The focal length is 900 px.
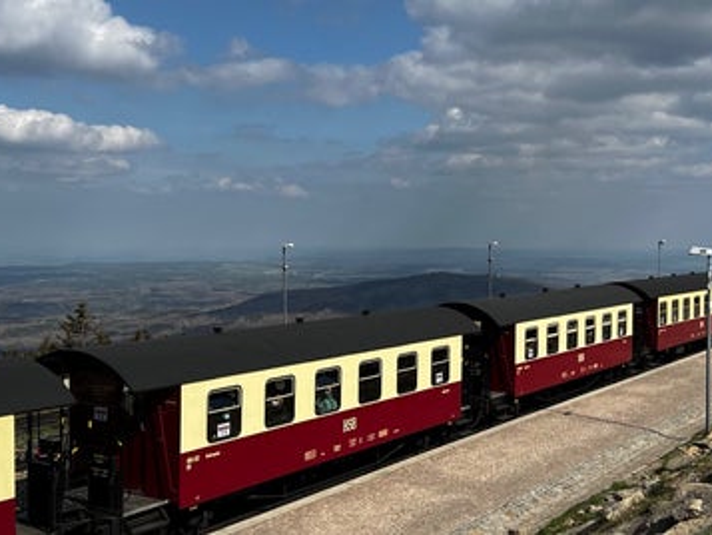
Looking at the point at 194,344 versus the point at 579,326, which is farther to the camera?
the point at 579,326

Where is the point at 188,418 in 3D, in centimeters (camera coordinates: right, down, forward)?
(-301, 272, 1642)

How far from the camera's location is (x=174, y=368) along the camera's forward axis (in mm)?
16311

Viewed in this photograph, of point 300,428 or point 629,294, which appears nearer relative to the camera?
point 300,428

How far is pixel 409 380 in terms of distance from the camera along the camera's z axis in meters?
22.6

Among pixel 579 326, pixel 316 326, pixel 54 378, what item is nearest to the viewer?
pixel 54 378

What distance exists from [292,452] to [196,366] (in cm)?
340

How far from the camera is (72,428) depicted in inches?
665

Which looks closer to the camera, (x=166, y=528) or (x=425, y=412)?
(x=166, y=528)

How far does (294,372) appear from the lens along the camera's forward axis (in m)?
18.8

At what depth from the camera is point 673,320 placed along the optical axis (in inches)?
1522

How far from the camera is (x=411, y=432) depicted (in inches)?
895

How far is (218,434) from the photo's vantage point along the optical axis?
56.2ft

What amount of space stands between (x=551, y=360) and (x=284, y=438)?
1310 cm

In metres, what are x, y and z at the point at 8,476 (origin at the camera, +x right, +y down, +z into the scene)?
(-5.25, 3.17, 13.99)

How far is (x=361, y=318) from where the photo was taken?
2250 centimetres

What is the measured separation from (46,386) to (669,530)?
31.8 feet

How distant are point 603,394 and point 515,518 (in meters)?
14.0

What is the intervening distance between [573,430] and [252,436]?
11.5 m

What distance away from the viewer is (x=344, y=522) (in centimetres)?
1803

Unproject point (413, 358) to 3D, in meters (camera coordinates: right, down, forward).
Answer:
(1.48, 2.30, 22.62)

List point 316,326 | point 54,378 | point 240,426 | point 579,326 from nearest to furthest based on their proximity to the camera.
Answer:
point 54,378, point 240,426, point 316,326, point 579,326

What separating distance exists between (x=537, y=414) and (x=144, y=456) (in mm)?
14914
